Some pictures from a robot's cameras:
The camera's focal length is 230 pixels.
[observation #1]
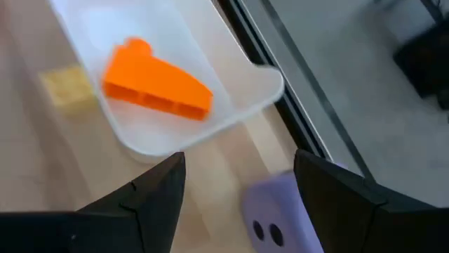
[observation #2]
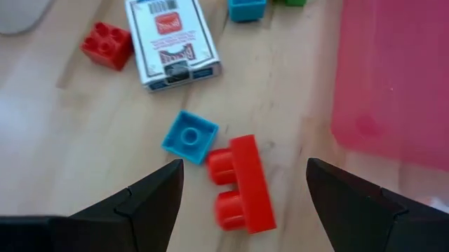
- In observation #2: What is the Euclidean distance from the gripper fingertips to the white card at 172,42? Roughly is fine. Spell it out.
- Fourteen centimetres
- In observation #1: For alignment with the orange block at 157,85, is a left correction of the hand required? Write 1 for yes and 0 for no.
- 1
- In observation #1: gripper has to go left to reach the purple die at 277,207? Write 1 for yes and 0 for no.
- 0
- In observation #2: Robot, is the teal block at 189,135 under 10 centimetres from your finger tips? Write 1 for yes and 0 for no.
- 1
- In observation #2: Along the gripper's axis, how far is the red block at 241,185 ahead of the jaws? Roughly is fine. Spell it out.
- Three centimetres
